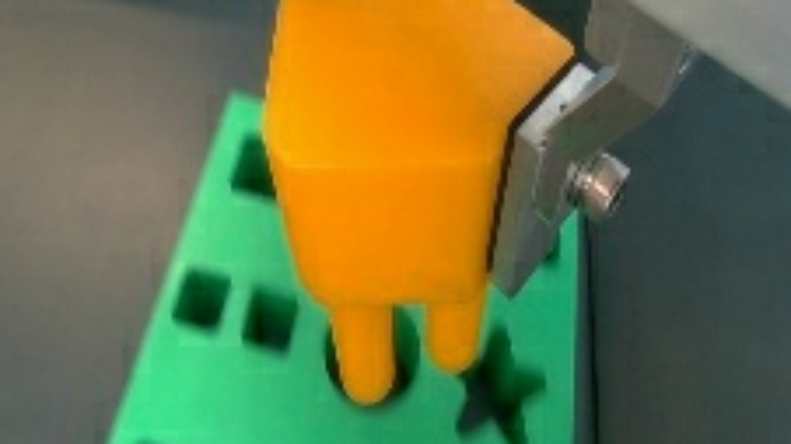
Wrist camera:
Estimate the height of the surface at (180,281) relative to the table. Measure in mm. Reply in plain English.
It's 49 mm up.
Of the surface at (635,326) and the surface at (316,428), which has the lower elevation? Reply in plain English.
It's the surface at (635,326).
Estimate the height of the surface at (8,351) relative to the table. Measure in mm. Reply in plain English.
It's 0 mm up.
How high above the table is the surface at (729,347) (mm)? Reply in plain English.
Its height is 66 mm.
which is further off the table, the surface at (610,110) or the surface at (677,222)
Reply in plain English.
The surface at (610,110) is higher.
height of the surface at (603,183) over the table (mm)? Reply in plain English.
It's 243 mm up.
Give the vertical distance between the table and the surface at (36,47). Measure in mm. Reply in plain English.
It's 0 mm up.
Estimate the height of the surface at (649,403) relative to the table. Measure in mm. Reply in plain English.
It's 30 mm up.
